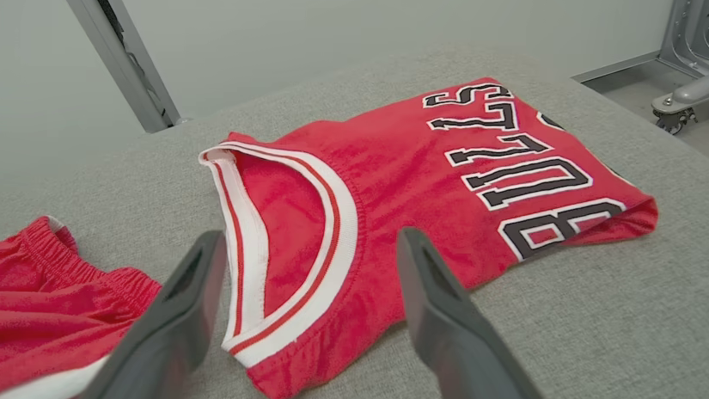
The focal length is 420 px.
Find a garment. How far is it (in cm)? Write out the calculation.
Location: (453, 163)
Edges: (232, 280), (560, 126)
Size in pixels = sqrt((560 - 232)^2 + (280 - 126)^2) = 362 px
True size: about 21.5 cm
Distance = focal length * true size / size in pixels = 420 * 21.5 / 362 = 24.9 cm
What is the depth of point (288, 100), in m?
0.425
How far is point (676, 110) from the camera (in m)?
0.725
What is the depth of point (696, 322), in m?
0.179
